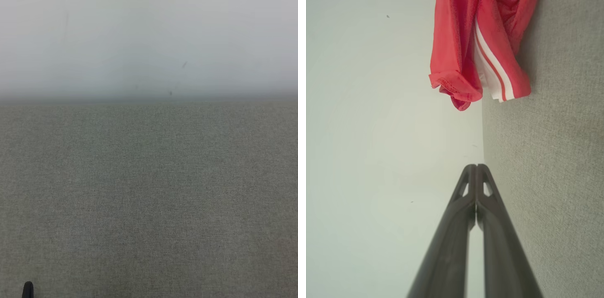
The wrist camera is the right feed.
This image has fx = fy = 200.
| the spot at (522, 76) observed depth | 15.9 cm |
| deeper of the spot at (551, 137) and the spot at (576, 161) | The spot at (551, 137) |
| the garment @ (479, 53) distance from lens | 15.7 cm |
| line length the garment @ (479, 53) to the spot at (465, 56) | 1.4 cm |
